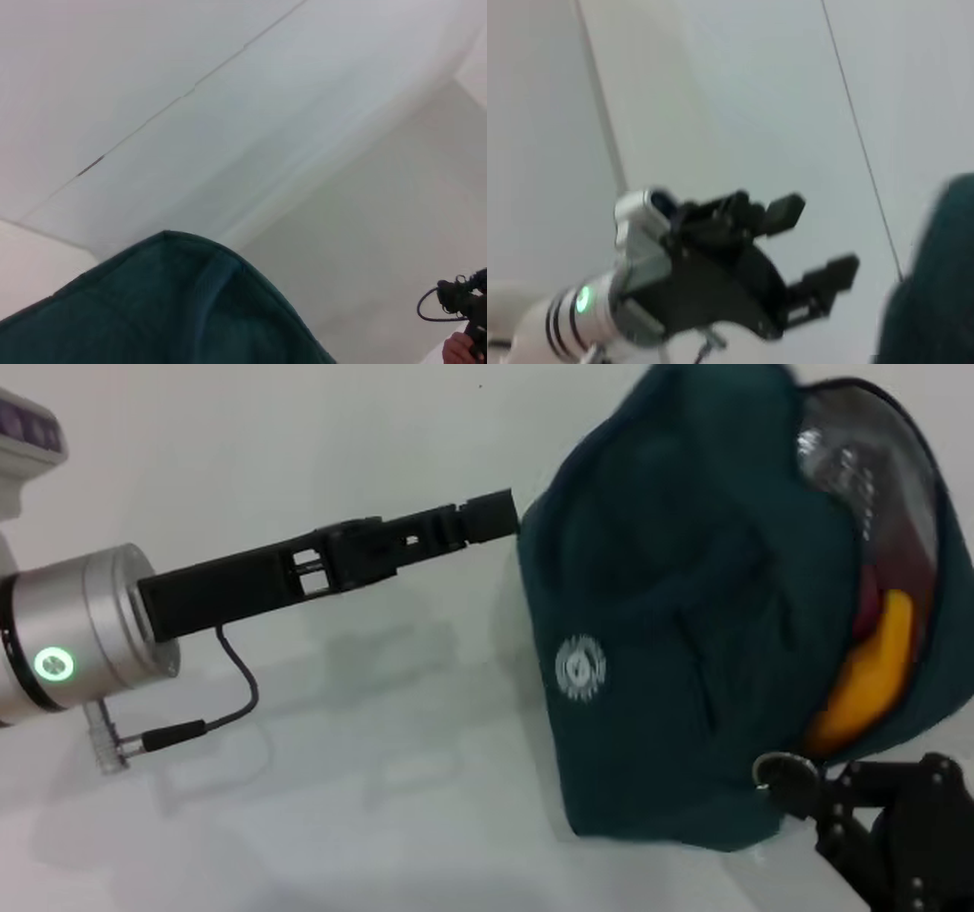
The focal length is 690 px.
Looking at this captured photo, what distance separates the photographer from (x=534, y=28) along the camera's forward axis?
1539 mm

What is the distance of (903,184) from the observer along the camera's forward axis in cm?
76.4

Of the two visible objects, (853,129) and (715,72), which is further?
(715,72)

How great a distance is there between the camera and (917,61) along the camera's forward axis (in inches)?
28.11

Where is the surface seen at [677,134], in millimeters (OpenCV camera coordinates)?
(-96, -85, 1241)

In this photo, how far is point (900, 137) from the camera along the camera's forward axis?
0.754m

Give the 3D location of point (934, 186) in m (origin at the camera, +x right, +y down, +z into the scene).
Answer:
(0.214, 0.004, 0.724)

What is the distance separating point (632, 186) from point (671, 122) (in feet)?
0.915

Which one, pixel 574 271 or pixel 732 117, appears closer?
pixel 732 117

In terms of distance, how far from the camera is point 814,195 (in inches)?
35.69

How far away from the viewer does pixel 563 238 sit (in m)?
1.459

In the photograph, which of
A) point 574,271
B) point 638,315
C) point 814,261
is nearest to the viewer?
point 638,315

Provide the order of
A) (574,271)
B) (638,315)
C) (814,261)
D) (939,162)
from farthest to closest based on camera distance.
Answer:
(574,271), (814,261), (939,162), (638,315)

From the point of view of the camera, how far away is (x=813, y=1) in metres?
0.840

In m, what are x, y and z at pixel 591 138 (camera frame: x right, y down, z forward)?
(-0.305, -0.096, 1.521)

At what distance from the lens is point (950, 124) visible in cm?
69.2

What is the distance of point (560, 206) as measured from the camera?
1.471 meters

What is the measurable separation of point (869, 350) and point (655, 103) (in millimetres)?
646

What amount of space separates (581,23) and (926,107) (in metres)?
1.038

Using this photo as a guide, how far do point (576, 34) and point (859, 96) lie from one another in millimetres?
938

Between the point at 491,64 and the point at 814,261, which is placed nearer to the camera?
the point at 814,261

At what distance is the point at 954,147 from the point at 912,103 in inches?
2.72

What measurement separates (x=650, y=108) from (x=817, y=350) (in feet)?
1.934
